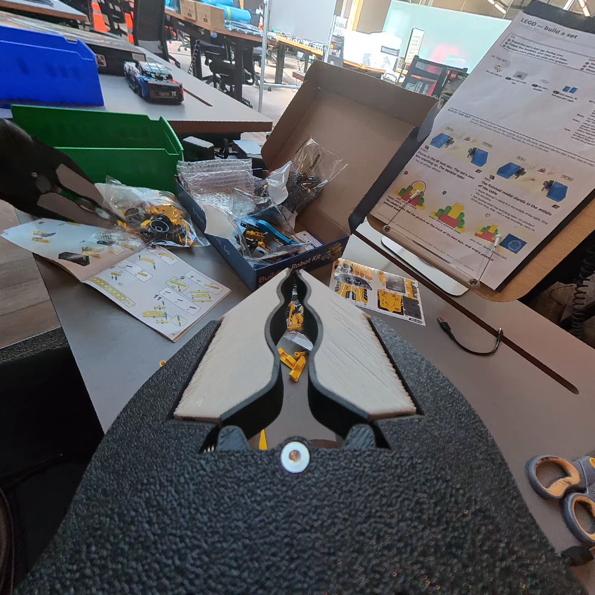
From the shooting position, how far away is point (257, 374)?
7.4cm

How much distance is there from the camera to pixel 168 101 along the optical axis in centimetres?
79.5

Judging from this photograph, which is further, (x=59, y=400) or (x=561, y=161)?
(x=561, y=161)

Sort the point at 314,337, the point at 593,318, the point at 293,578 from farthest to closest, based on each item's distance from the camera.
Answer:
1. the point at 593,318
2. the point at 314,337
3. the point at 293,578

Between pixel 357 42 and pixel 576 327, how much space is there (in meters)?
4.59

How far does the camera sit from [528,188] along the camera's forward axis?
0.43m

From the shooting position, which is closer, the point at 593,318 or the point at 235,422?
the point at 235,422

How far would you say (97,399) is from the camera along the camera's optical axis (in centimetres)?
28.3

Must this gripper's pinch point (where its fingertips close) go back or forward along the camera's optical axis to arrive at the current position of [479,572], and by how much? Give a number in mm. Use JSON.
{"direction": "back", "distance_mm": 115}

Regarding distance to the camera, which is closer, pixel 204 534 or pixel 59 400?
pixel 204 534

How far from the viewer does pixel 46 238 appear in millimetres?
418

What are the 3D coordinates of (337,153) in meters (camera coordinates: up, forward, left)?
(0.317, 0.548, -0.088)

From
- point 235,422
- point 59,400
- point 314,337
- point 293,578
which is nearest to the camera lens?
point 293,578

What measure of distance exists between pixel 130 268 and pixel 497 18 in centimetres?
731.7

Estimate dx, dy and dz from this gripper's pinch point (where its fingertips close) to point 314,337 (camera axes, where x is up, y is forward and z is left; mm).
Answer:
(-31, -50, -8)

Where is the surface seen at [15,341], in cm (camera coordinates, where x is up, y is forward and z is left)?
(-16.6, 94.5, 106.8)

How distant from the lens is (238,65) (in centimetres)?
277.1

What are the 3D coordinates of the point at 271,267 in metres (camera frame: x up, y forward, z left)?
(0.049, 0.409, 0.042)

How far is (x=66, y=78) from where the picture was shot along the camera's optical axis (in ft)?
1.96

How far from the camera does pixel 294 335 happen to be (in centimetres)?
38.3

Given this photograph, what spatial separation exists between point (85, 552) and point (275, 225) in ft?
1.90

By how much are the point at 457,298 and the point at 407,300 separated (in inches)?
5.04

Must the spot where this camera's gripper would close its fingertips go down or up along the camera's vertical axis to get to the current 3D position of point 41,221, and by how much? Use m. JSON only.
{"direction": "up", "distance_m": 0.121}

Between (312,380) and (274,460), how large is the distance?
0.03 m

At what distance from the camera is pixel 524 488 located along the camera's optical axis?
310mm

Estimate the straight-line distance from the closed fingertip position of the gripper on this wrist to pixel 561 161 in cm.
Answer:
54.3

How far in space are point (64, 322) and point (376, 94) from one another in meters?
0.65
